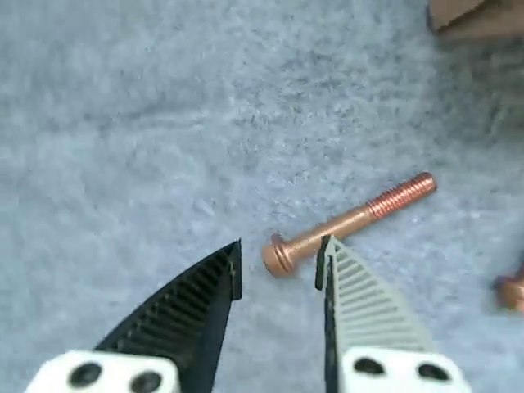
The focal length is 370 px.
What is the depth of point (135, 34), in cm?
13.7
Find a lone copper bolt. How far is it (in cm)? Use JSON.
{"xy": [349, 221], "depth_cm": 14.7}
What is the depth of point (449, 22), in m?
0.12
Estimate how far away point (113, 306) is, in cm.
17.3
